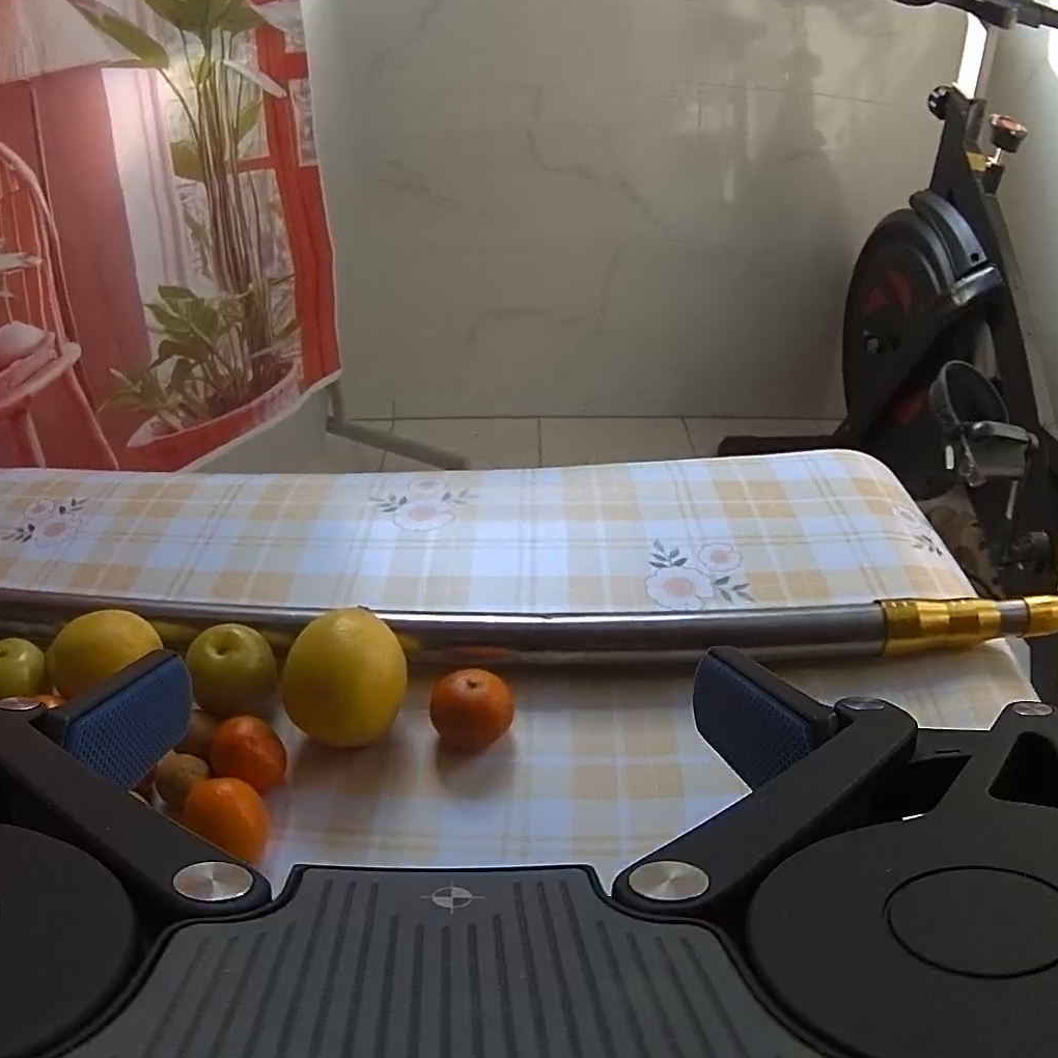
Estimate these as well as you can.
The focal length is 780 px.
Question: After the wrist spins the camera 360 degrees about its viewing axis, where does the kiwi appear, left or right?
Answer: left

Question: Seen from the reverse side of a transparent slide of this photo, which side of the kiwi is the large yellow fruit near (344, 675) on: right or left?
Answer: left

